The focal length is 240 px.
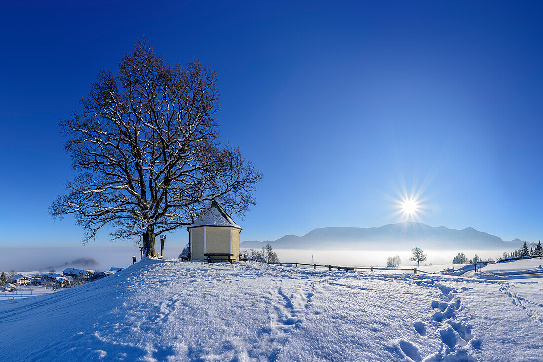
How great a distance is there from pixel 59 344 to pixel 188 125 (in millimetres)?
14938

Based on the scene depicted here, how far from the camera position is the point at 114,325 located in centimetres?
555

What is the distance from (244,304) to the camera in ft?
21.6

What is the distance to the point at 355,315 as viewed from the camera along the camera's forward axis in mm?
5992

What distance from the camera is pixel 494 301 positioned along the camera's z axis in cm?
787

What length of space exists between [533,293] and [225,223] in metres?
19.1

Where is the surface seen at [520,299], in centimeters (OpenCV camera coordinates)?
(835, 397, 809)

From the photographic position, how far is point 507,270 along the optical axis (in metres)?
25.1

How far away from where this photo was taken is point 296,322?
18.6 ft

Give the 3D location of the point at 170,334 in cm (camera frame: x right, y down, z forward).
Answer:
(-215, 324, 511)

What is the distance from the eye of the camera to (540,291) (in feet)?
30.9

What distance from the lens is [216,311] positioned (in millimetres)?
6102

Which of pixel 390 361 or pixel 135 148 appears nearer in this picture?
pixel 390 361

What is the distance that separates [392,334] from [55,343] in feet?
24.1

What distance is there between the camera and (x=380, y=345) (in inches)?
191

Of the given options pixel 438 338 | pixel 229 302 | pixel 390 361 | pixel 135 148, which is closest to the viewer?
pixel 390 361

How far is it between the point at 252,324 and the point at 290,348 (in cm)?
115

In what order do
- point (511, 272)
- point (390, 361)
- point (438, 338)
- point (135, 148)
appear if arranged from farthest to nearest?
point (511, 272)
point (135, 148)
point (438, 338)
point (390, 361)

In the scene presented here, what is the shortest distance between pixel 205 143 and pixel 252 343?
1628 cm

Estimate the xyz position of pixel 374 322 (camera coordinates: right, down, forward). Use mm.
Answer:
(2448, 3358, 5738)

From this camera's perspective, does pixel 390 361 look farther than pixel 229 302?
No

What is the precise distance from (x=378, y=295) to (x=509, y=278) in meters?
17.0

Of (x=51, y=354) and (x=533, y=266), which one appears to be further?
(x=533, y=266)
